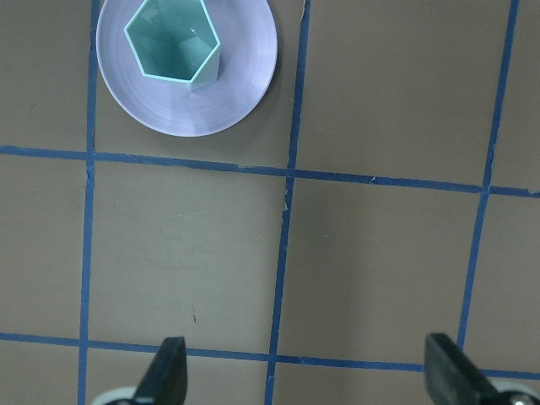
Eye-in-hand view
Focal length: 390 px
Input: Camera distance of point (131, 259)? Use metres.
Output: 0.486
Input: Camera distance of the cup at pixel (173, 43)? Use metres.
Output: 0.441
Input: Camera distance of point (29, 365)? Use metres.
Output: 0.501
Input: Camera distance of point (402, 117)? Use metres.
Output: 0.467
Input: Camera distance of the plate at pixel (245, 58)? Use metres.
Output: 0.453
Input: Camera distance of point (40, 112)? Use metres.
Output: 0.463
